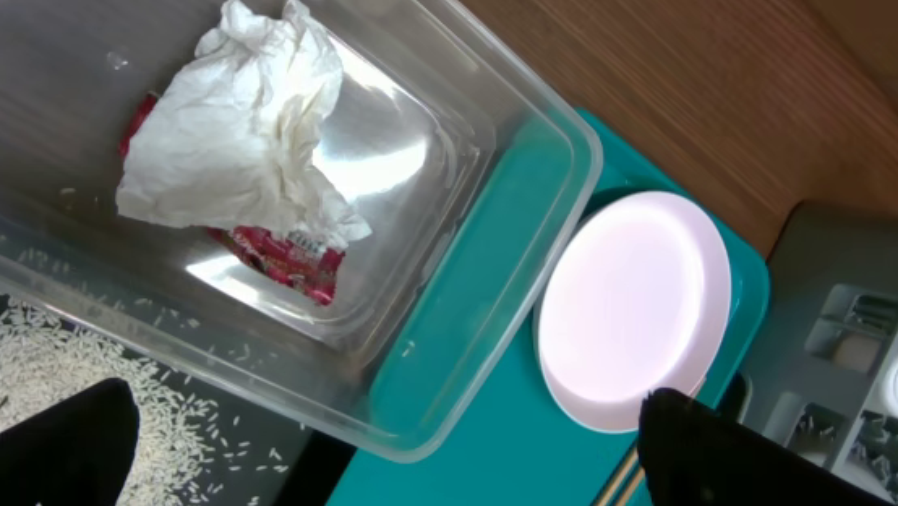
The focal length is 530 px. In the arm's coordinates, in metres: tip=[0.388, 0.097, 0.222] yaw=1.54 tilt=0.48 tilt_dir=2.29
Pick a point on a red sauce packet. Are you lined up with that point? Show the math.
Red sauce packet: at (294, 260)
Where the gripper would land: (261, 241)
Offset right in the picture ≈ 0.017 m
Offset up in the picture ≈ -0.011 m
Picture right, in the arm's axes = (cos(yaw), sin(yaw)) = (cos(1.54), sin(1.54)) = (0.031, 1.000)
Picture up, in the arm's axes = (-sin(yaw), cos(yaw)) = (-1.000, 0.031)
Move = offset right × picture right + offset up × picture up = 0.017 × (0.031, 1.000) + (-0.011) × (-1.000, 0.031) = (0.012, 0.017) m
Goal = tip + move = (0.388, 0.097) + (0.012, 0.017) = (0.400, 0.114) m
Length of the move = √(0.012² + 0.017²) = 0.021 m
Lined up (within 0.02 m)? 0.021 ≥ 0.02, so no
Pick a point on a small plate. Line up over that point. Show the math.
Small plate: at (636, 302)
Where the gripper would land: (261, 241)
Offset right in the picture ≈ 0.293 m
Offset up in the picture ≈ -0.071 m
Picture right, in the arm's axes = (cos(yaw), sin(yaw)) = (cos(1.54), sin(1.54)) = (0.031, 1.000)
Picture up, in the arm's axes = (-sin(yaw), cos(yaw)) = (-1.000, 0.031)
Move = offset right × picture right + offset up × picture up = 0.293 × (0.031, 1.000) + (-0.071) × (-1.000, 0.031) = (0.080, 0.291) m
Goal = tip + move = (0.388, 0.097) + (0.080, 0.291) = (0.468, 0.388) m
Length of the move = √(0.080² + 0.291²) = 0.302 m
Already lined up (within 0.02 m)? 0.302 ≥ 0.02, so no
